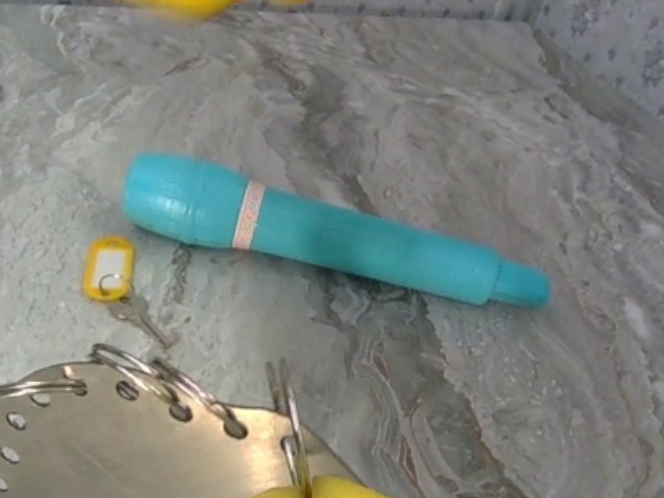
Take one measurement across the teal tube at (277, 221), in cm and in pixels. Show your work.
Real span ≈ 23.2 cm
Opposite edges: (125, 186), (550, 286)
Span in the image = √((550 - 125)² + (286 - 186)²) = 437 px
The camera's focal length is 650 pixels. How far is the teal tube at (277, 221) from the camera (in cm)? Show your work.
Distance = focal length · real span / span in the image = 650 · 23.2 / 437 = 34.5 cm
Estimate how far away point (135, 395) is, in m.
0.099
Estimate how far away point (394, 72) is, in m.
0.580
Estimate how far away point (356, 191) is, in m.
0.426
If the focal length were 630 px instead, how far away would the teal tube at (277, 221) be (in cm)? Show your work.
Distance = focal length · real span / span in the image = 630 · 23.2 / 437 = 33.4 cm
